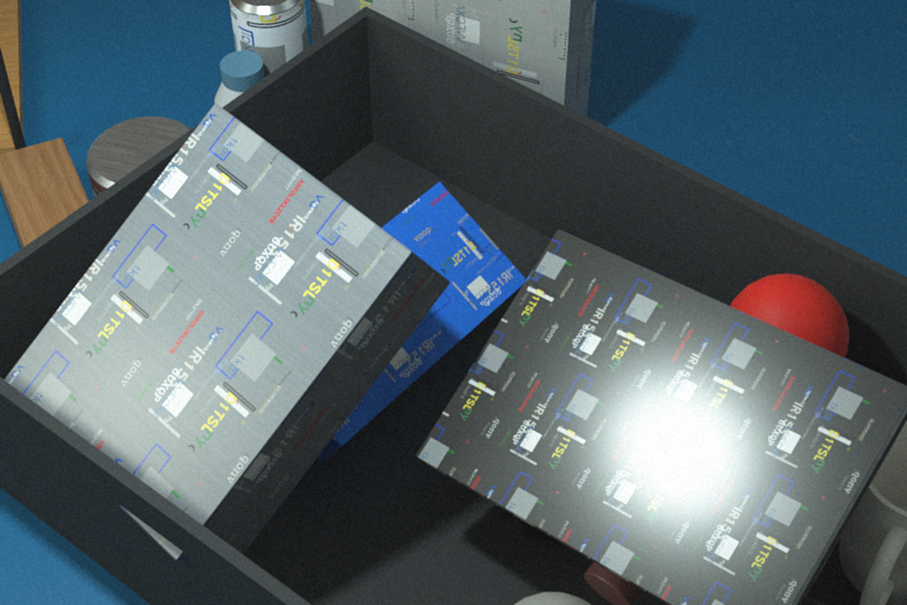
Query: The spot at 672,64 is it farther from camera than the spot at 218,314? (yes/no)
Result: Yes.
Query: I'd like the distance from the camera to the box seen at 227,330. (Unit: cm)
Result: Roughly 87.1 centimetres.
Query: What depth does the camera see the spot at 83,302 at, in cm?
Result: Depth: 91.0 centimetres.
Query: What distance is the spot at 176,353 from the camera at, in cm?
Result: I'd say 87.8 centimetres.
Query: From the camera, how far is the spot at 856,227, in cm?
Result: 115.0 centimetres, roughly.
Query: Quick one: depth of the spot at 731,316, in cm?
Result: Roughly 86.3 centimetres.
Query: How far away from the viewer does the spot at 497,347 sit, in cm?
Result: The camera is 91.2 centimetres from the spot at 497,347.
